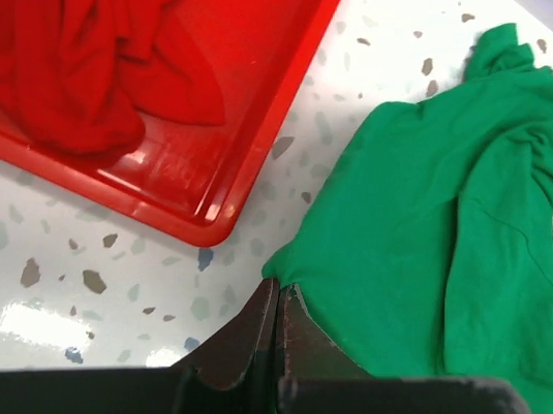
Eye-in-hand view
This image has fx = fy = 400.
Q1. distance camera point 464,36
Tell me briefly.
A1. 42.6 centimetres from the camera.

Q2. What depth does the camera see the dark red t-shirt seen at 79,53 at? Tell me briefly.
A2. I'd say 29.0 centimetres.

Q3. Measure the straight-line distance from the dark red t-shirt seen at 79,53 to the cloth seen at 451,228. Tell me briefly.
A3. I'd say 34.4 centimetres.

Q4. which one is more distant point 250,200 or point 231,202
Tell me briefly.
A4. Point 250,200 sits farther back.

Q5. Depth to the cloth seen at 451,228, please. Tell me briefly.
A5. About 38.0 centimetres.

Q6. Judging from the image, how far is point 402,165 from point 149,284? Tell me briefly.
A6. That's roughly 24.2 centimetres.

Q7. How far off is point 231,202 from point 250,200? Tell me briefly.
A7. approx 8.2 centimetres

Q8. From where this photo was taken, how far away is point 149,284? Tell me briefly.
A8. Close to 32.4 centimetres.

